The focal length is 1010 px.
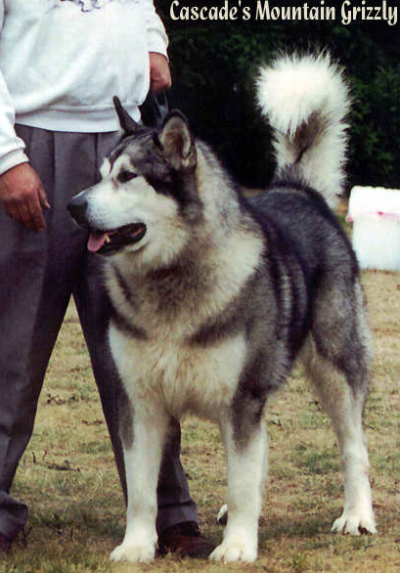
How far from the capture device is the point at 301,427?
5.21 meters

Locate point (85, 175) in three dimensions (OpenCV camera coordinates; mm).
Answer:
(-382, -371, 3379)

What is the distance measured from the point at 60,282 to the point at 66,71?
70 centimetres

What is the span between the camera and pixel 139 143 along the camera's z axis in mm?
3239

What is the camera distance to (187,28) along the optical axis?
15.8 m

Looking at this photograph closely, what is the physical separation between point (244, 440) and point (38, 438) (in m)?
1.96

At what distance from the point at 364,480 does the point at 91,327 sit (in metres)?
1.23

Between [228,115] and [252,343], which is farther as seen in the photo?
[228,115]

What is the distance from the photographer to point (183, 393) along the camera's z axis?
332 cm

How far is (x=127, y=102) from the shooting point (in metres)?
3.44

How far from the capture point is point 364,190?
34.2 feet

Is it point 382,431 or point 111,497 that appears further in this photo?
point 382,431

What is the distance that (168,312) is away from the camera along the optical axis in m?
3.28

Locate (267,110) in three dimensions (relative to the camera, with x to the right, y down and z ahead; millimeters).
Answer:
(285, -741, 4271)

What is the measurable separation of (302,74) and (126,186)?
4.67 feet

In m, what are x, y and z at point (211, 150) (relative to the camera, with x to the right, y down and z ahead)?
(0.04, -0.46, 3.44)

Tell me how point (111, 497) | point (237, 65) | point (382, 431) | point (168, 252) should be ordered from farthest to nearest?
point (237, 65), point (382, 431), point (111, 497), point (168, 252)

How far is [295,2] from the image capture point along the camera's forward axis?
1617 centimetres

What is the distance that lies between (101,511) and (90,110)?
5.27 feet

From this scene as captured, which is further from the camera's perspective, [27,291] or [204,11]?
[204,11]

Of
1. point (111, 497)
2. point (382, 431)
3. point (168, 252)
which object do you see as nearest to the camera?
point (168, 252)

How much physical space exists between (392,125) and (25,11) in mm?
14307

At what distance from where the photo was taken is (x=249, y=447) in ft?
10.9
